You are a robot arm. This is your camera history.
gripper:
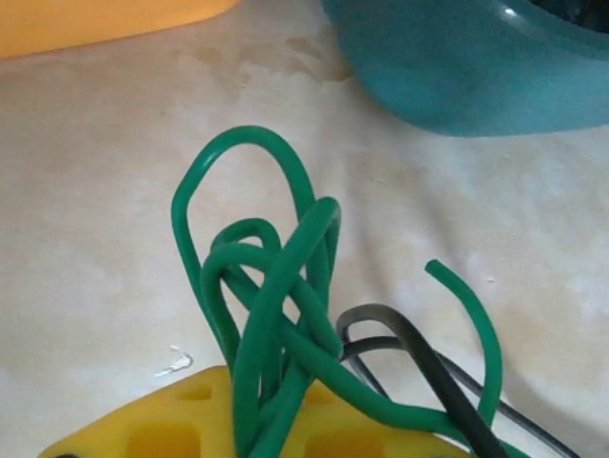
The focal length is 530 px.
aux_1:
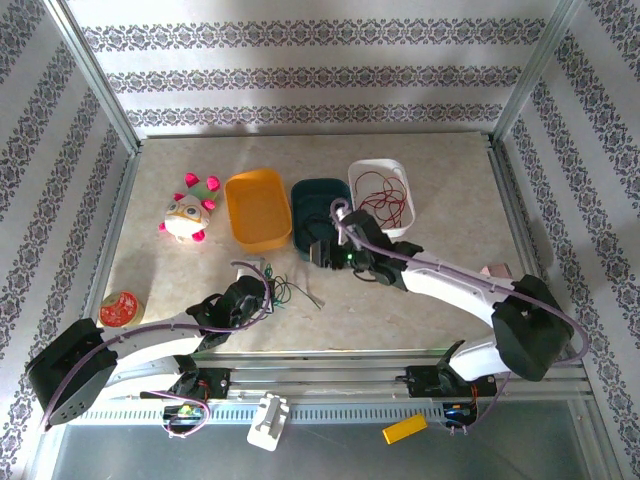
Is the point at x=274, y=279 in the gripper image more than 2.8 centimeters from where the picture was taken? yes
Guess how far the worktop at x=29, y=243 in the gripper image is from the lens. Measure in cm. 13.3 centimeters
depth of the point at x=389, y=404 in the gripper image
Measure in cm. 7.0 centimeters
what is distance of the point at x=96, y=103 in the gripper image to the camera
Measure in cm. 15.5 centimeters
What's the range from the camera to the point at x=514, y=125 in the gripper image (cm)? 18.2 centimeters
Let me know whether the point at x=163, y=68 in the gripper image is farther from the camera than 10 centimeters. yes
